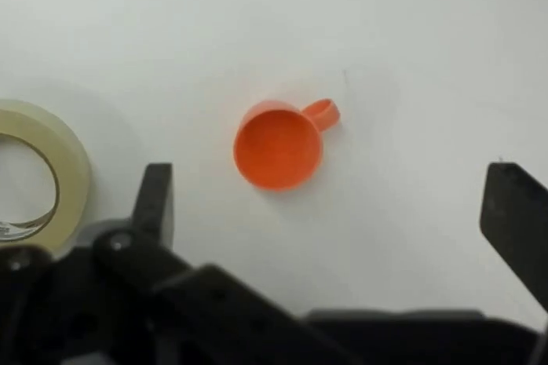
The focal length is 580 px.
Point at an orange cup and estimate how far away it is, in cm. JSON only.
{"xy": [278, 149], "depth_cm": 41.6}
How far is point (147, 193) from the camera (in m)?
0.14
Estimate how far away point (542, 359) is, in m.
0.07
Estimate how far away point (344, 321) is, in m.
0.10
